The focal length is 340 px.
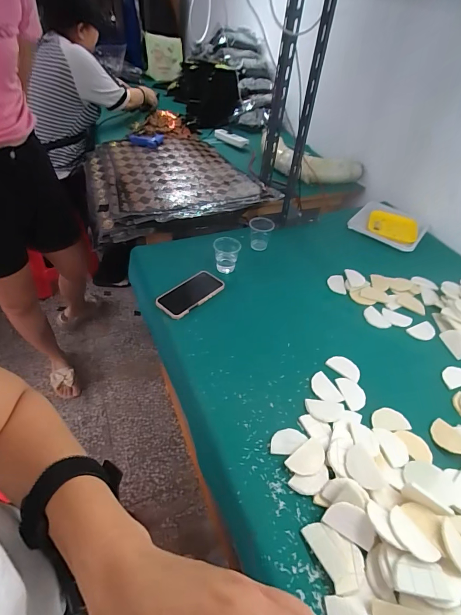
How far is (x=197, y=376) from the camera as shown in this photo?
0.63 metres

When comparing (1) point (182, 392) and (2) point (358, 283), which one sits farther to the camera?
(2) point (358, 283)

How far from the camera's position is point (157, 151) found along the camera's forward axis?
127.3 cm

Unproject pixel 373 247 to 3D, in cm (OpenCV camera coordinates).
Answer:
(42.1, -17.8, 98.9)

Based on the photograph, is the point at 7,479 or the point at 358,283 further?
the point at 358,283

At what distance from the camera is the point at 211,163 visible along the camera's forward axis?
127.6 centimetres

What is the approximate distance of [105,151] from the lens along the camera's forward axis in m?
1.25

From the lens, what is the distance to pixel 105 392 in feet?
4.58

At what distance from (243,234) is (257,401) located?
0.54 meters

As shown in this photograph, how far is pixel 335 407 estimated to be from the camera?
2.001ft

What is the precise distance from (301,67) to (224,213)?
0.47 metres

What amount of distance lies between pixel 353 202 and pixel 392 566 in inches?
47.30

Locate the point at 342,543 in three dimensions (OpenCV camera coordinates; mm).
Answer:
(153, 322, 459)

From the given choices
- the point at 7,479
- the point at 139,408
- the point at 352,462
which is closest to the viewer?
the point at 7,479

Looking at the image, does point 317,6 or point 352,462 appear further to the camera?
point 317,6

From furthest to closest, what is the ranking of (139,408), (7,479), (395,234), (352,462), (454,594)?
(139,408) > (395,234) > (352,462) > (454,594) > (7,479)

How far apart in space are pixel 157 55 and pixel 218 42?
2.356 feet

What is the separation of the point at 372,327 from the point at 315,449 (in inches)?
13.49

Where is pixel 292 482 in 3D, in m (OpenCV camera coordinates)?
(0.095, 0.269, 0.516)

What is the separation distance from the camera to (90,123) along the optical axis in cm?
141.0

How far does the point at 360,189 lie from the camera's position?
4.334 feet

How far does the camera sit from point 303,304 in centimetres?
81.2

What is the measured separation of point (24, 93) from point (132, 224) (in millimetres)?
403
